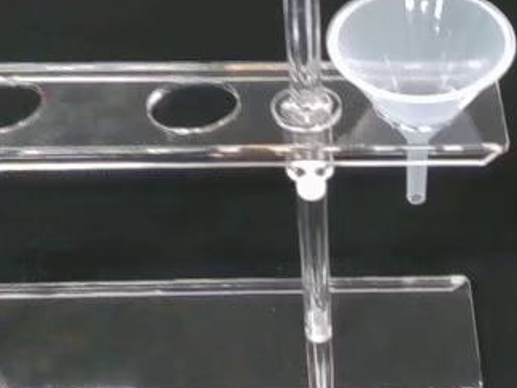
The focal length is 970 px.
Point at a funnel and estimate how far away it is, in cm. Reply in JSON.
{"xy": [420, 54], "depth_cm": 49.5}
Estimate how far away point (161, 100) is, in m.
0.505
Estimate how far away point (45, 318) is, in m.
0.622
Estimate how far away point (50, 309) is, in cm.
62.8
